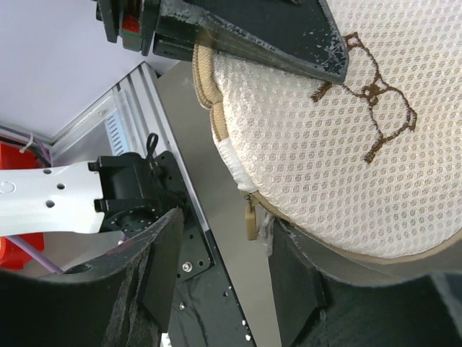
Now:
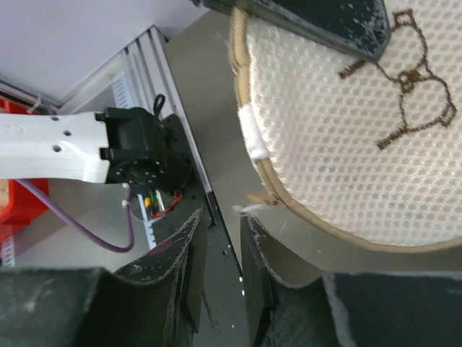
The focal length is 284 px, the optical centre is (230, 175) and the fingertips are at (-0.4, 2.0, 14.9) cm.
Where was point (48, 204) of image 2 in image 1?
[34, 255]
